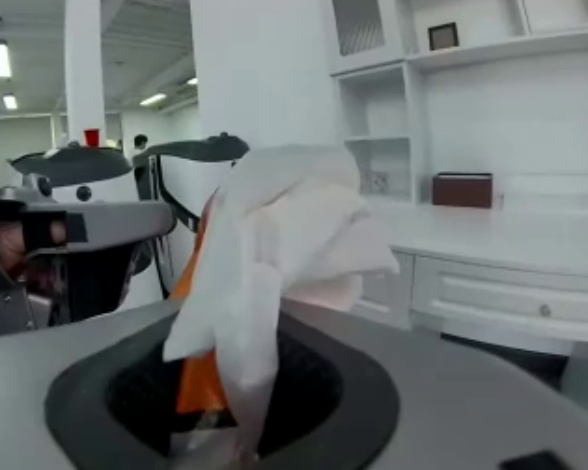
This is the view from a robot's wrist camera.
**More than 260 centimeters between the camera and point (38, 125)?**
Yes.

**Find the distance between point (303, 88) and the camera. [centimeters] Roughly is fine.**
139

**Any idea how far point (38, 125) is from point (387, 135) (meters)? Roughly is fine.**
6.00

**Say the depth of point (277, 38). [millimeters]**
1357

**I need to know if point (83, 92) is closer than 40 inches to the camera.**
No.

